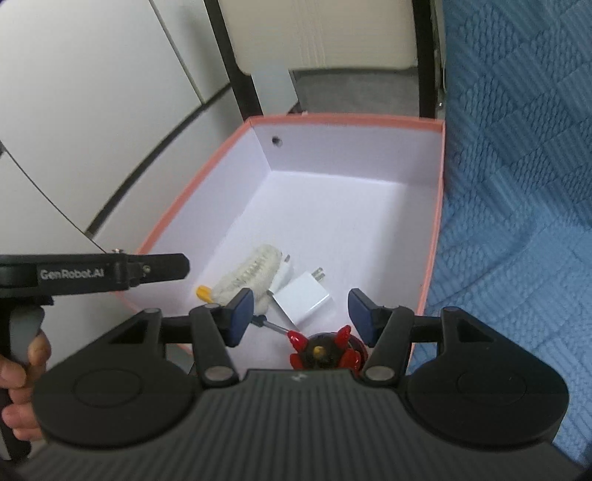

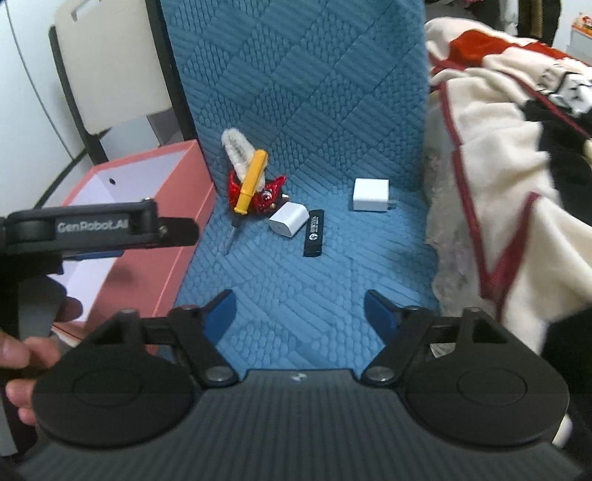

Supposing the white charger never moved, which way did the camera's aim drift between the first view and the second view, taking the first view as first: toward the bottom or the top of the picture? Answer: the bottom
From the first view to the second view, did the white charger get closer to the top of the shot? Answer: yes
